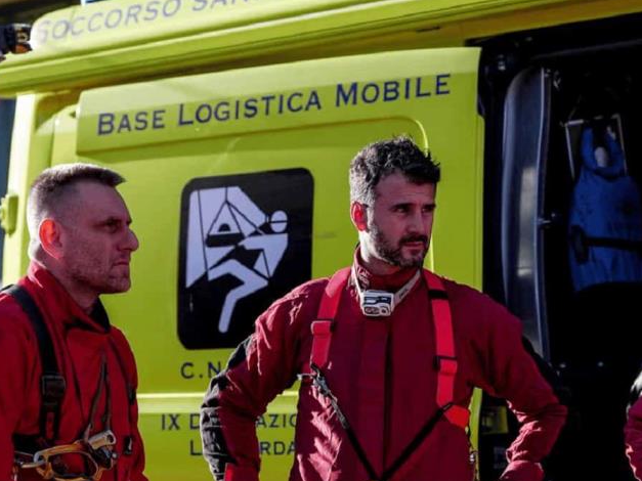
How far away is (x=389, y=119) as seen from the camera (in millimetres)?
4592

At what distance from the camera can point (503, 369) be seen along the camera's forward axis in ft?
12.1

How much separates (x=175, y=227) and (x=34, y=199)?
125 centimetres

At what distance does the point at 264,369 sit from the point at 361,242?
16.7 inches

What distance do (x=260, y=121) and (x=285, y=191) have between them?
28 centimetres

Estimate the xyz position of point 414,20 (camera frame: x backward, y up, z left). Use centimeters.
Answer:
(-461, 70, -30)

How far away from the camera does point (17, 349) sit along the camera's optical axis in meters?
3.33

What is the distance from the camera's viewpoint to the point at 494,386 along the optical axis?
3.72 metres

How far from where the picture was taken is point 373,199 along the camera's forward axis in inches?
146

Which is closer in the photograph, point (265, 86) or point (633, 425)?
point (633, 425)

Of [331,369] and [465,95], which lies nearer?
[331,369]

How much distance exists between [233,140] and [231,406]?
132 cm

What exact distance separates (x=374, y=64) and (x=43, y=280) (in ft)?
5.00

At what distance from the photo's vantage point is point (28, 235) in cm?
547

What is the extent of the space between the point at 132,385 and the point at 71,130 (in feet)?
6.34

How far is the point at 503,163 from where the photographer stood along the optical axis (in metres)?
4.48

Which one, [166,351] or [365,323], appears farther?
[166,351]

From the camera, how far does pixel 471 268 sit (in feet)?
14.3

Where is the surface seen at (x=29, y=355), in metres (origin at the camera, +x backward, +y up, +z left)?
(-3.35, -0.26, 0.67)

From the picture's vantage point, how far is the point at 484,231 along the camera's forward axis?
14.5ft

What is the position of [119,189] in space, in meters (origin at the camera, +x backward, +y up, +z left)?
(-5.20, 0.18, 0.72)
